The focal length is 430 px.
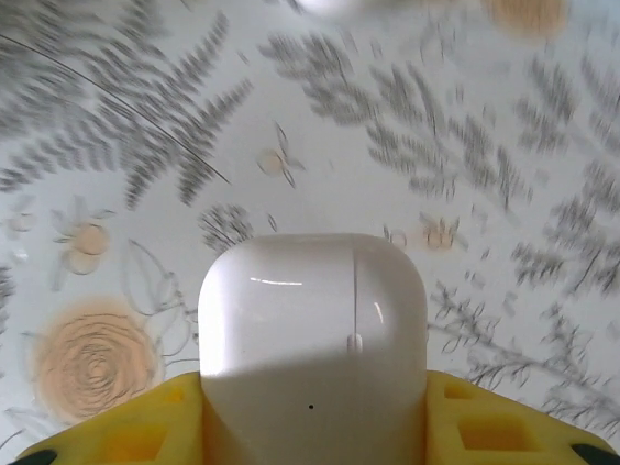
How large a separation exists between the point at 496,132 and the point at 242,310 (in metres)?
0.125

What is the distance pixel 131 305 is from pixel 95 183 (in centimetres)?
4.5

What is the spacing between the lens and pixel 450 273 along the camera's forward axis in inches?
5.86

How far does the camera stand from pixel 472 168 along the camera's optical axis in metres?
0.154

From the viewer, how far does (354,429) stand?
73mm

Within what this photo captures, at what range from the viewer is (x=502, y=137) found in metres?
0.157

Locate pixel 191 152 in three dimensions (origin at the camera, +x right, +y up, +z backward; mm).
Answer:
(-42, 28, -151)

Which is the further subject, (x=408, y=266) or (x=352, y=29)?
(x=352, y=29)

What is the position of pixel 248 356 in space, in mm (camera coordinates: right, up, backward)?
(-11, -22, -74)

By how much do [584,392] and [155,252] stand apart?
0.504ft

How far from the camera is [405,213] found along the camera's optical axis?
0.151 m

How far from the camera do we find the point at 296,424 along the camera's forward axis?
0.239ft

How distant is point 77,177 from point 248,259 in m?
0.101

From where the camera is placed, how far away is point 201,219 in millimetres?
148

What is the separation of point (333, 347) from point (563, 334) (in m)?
0.113

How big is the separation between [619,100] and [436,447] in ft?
0.523

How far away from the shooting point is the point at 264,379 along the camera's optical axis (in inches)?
2.90

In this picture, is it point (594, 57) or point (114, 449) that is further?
point (594, 57)

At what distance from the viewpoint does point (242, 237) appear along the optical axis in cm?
14.8

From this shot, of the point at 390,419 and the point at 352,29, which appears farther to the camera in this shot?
the point at 352,29

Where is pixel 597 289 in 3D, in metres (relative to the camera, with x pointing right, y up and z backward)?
(0.101, -0.020, -0.150)
